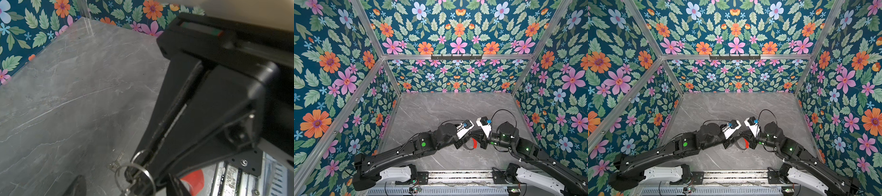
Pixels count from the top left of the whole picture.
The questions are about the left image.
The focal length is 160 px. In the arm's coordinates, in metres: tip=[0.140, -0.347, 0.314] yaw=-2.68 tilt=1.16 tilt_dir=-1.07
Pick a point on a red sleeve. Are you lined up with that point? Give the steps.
Red sleeve: at (195, 182)
Spot straight below the gripper: (125, 185)
Gap right in the image ~ 0.068 m
Gap up in the image ~ 0.020 m
Image right, in the arm's axes = (cos(yaw), sin(yaw)) = (cos(-2.68), sin(-2.68)) = (-0.895, -0.445)
Image up, in the arm's axes = (-sin(yaw), cos(yaw)) = (0.445, -0.895)
Move = gap right * image right + gap up * image up = 0.068 * (-0.895, -0.445) + 0.020 * (0.445, -0.895) = (-0.052, -0.048) m
Goal = tip + move = (0.140, -0.347) + (-0.052, -0.048) = (0.088, -0.395) m
Length of the move = sqrt((-0.052)**2 + (-0.048)**2) = 0.071 m
Lined up (within 0.02 m)? 0.071 >= 0.02, so no
